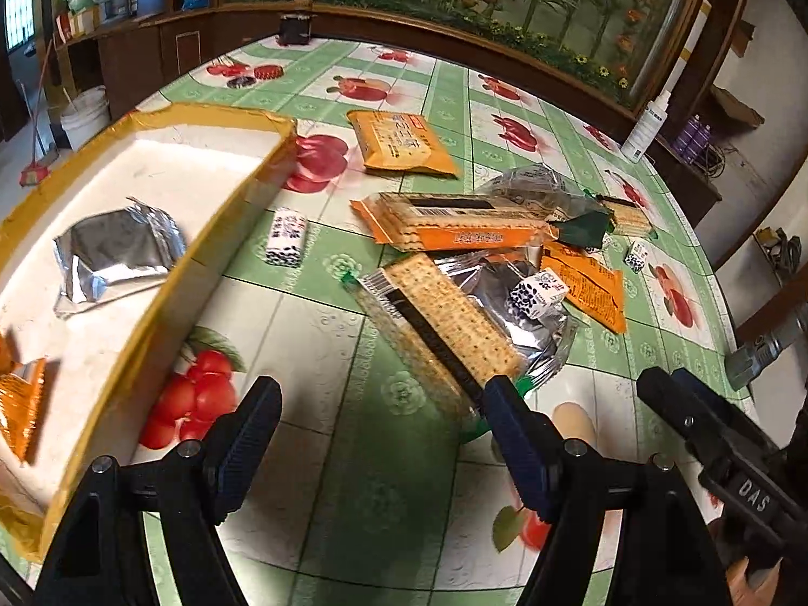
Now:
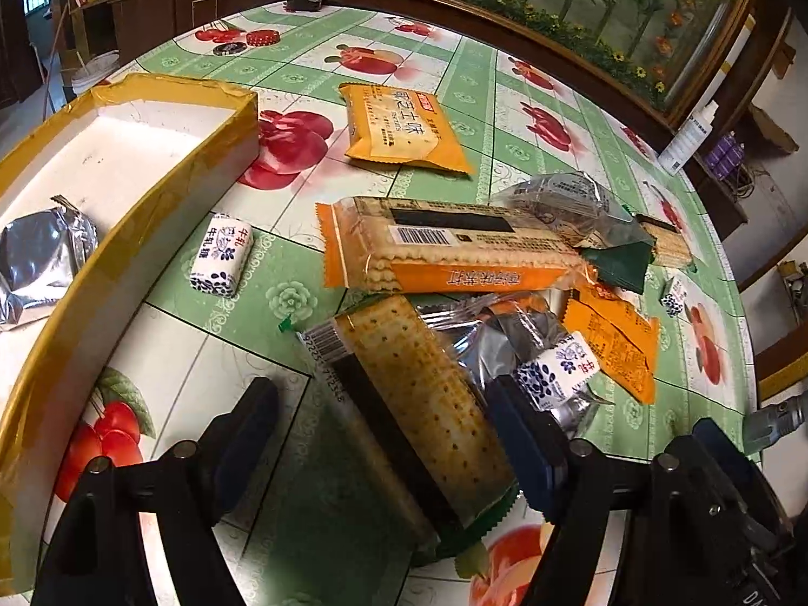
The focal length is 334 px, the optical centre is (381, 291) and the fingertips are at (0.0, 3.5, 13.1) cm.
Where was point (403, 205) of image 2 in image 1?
[415, 196]
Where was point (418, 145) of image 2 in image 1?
[417, 155]
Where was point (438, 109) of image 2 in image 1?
[427, 127]
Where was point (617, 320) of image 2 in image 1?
[583, 269]
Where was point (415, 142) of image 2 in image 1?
[414, 153]
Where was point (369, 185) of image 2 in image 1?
[384, 187]
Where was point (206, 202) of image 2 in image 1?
[263, 203]
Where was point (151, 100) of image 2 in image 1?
[195, 124]
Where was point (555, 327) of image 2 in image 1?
[534, 270]
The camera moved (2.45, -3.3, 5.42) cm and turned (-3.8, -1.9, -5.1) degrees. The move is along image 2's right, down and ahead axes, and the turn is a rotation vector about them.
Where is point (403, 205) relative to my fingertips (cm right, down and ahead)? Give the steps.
Match in image 1: (415, 196)
Lens distortion: small
Corrected for the turn = (415, 196) rotated by (3.8, 1.9, 5.1) degrees = (437, 175)
Parallax in x = 437 - 403 = 34 px
Pixels from centre = 437 - 381 = 56 px
Depth = (focal length * move right - pixels from centre * move ahead) / parallax = (334 * 2.45 - 56 * 5.42) / 34 = (818.3 - 303.52) / 34 = 514.78 / 34 = 15.1 cm
Right of the camera = (x - centre x) * depth / focal length = (403 - 381) * 15.1 / 334 = 1.0 cm
Down from the camera = (y - centre y) * depth / focal length = (205 - 291) * 15.1 / 334 = -3.9 cm
From the fingertips = (right, down, depth) - fingertips = (1.0, -3.9, 15.1) - (0.0, 3.5, 13.1) = (1.0, -7.4, 2.0) cm
Between the fingers? no
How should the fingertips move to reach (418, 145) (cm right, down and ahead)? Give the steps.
Match in image 1: (417, 155)
Lens distortion: small
Corrected for the turn = (417, 155) rotated by (3.8, 1.9, 5.1) degrees = (443, 132)
Parallax in x = 443 - 418 = 25 px
Pixels from centre = 443 - 381 = 62 px
Depth = (focal length * move right - pixels from centre * move ahead) / parallax = (334 * 2.45 - 62 * 5.42) / 25 = (818.3 - 336.04) / 25 = 482.26 / 25 = 19.3 cm
Right of the camera ≈ 2.3 cm
Down from the camera ≈ -9.1 cm
From the fingertips = (right, down, depth) - fingertips = (2.3, -9.1, 19.3) - (0.0, 3.5, 13.1) = (2.3, -12.6, 6.2) cm
Between the fingers? no
